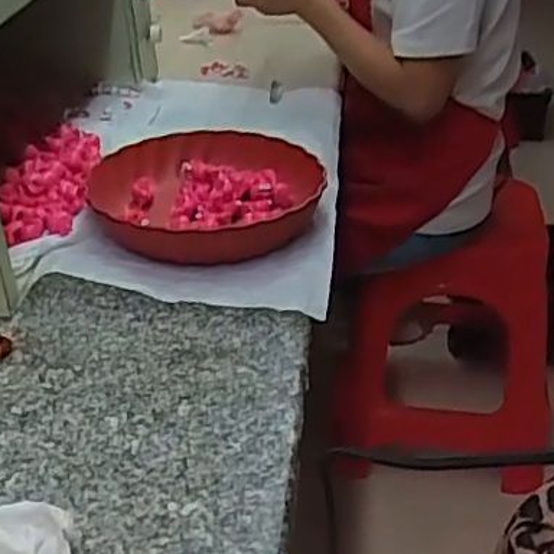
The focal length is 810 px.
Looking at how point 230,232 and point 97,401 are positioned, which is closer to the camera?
point 97,401

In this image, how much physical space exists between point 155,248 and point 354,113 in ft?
1.86

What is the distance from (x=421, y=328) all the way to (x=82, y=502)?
3.543 ft

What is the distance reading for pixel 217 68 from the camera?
133.7cm

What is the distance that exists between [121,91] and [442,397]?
831mm

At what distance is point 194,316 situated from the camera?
2.384ft

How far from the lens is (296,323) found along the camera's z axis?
0.72 m

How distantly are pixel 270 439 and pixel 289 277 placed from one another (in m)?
0.21

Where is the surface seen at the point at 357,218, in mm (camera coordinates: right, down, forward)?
(120, -87, 1222)

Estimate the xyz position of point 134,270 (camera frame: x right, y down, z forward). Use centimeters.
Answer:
(-13.6, -0.6, 77.4)

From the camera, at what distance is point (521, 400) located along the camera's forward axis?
157.3 cm

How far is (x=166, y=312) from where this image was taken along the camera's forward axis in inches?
28.93

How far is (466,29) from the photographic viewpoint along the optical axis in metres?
1.07

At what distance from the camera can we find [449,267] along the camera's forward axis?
1407 millimetres

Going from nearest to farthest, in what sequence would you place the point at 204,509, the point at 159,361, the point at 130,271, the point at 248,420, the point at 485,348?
the point at 204,509, the point at 248,420, the point at 159,361, the point at 130,271, the point at 485,348

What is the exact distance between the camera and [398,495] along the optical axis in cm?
160.2

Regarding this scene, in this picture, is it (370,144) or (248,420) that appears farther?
(370,144)

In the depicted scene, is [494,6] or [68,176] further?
[494,6]

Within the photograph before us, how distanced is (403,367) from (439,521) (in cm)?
39.0

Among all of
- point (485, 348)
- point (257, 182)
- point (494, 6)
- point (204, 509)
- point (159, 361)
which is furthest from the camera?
point (485, 348)

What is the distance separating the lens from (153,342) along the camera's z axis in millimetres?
696

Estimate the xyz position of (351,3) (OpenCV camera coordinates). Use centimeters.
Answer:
(10.5, -38.7, 117.8)

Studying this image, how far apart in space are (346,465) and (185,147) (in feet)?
2.82
